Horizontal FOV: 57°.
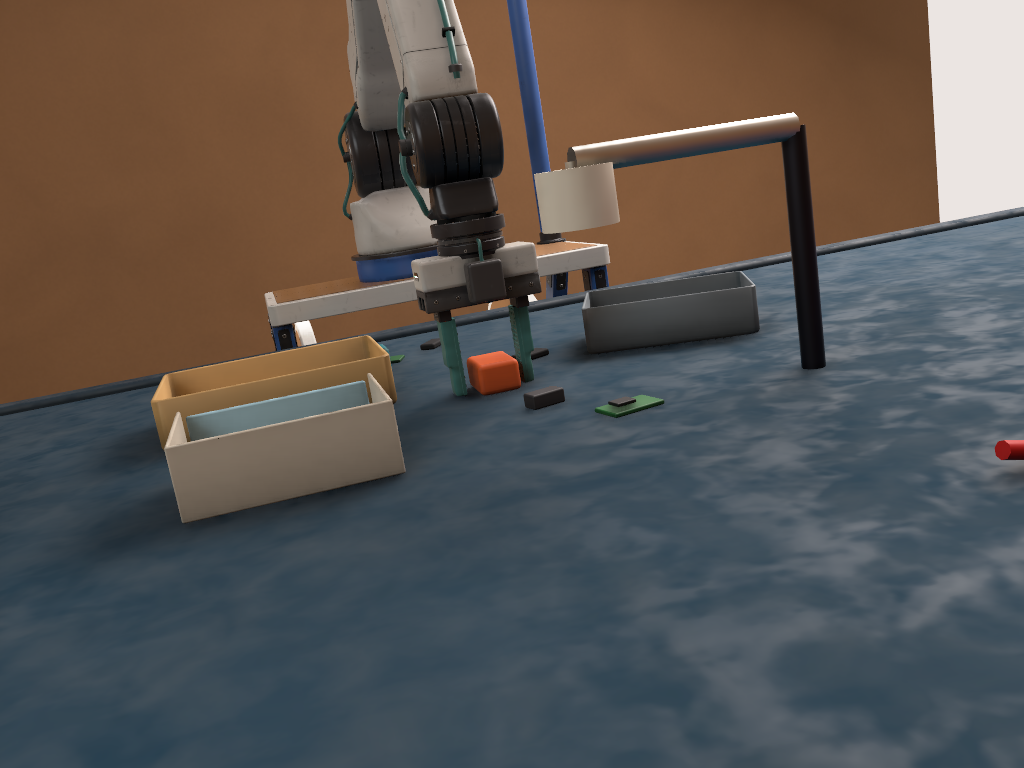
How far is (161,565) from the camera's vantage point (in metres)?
0.58

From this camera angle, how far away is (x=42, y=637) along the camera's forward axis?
19.68 inches

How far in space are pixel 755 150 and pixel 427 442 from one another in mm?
2953

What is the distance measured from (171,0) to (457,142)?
2.40m

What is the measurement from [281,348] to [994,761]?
1.19 meters

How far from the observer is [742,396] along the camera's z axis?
74.9cm

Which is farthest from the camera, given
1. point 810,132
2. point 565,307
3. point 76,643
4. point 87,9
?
point 810,132

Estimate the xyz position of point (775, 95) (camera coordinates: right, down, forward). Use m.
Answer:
(0.946, -1.035, 3.398)

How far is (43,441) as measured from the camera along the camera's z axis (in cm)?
100.4

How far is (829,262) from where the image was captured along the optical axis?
1393 millimetres

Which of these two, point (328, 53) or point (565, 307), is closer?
point (565, 307)

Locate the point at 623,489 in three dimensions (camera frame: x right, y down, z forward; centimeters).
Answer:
(6.9, 6.5, 58.3)

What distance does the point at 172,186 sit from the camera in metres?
2.91

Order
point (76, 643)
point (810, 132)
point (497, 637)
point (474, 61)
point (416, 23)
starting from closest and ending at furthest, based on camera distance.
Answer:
point (497, 637) < point (76, 643) < point (416, 23) < point (474, 61) < point (810, 132)

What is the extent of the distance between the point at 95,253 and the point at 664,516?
9.044ft

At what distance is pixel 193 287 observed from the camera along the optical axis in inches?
117.20

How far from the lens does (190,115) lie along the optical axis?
289.1 centimetres

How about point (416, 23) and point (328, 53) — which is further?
point (328, 53)

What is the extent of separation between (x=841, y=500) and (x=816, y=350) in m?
0.30

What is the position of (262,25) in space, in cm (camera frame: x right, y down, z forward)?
(-76.5, -109.9, 290.3)

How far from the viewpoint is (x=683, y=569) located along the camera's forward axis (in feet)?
1.51

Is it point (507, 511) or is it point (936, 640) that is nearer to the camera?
point (936, 640)

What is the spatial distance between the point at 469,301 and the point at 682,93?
105.43 inches
